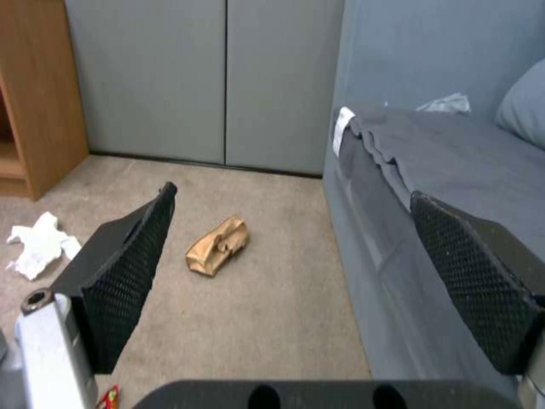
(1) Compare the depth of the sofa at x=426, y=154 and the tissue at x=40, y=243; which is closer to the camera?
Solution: the sofa
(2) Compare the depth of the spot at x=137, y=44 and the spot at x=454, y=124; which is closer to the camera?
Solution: the spot at x=454, y=124
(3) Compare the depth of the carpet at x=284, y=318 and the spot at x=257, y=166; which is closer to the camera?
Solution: the carpet at x=284, y=318
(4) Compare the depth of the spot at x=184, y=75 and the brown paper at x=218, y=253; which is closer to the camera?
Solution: the brown paper at x=218, y=253
